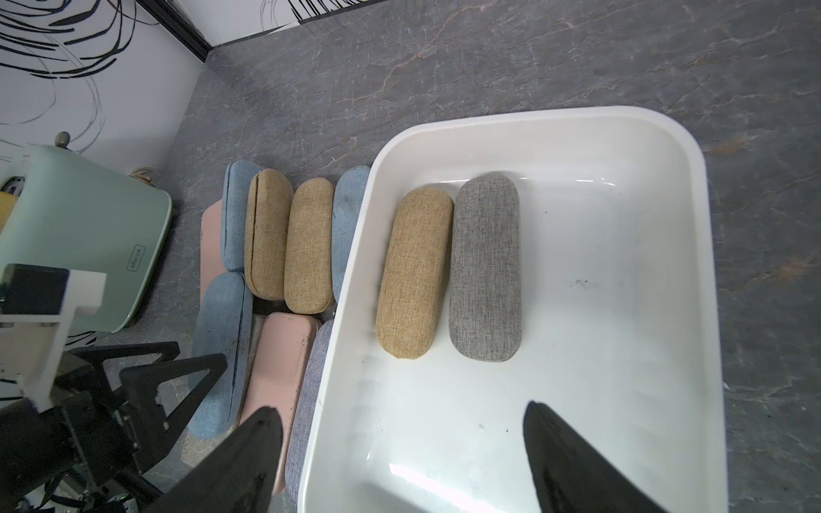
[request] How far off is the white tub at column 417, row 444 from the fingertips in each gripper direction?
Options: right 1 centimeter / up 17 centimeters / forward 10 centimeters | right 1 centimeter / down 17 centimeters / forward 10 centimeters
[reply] right 1 centimeter / down 17 centimeters / forward 10 centimeters
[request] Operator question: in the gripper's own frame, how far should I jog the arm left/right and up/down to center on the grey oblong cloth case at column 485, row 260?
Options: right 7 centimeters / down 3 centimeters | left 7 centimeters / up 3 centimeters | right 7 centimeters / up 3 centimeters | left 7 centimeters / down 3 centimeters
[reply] right 7 centimeters / down 3 centimeters
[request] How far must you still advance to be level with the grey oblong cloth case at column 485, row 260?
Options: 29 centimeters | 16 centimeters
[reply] 16 centimeters
